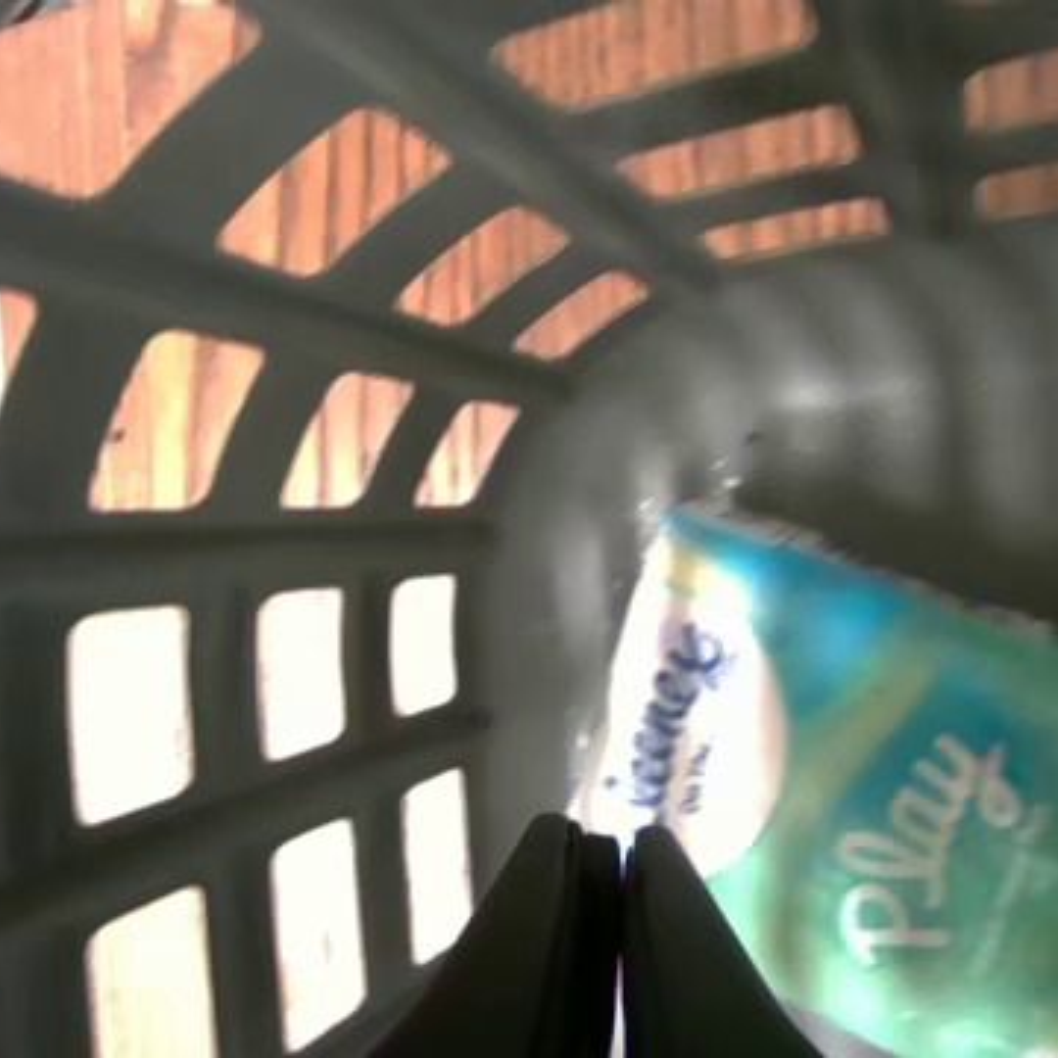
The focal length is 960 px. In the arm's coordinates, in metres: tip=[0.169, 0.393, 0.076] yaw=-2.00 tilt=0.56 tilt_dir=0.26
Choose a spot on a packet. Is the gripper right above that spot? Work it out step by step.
Packet: pixel (974, 803)
Going straight down, the gripper lands at: (678, 802)
Error right in the image ≈ 0.034 m
Error up in the image ≈ 0.005 m
Image right, in the arm's axes = (cos(yaw), sin(yaw)) = (cos(-2.00), sin(-2.00)) = (-0.416, -0.909)
Image up, in the arm's axes = (-sin(yaw), cos(yaw)) = (0.909, -0.416)
Move = error right × image right + error up × image up = 0.034 × (-0.416, -0.909) + 0.005 × (0.909, -0.416) = (-0.010, -0.033) m
New position = tip + move = (0.169, 0.393) + (-0.010, -0.033) = (0.159, 0.360) m
Length of the move = √((-0.010)² + (-0.033)²) = 0.034 m
Lined up (within 0.02 m)? 0.034 ≥ 0.02, so no
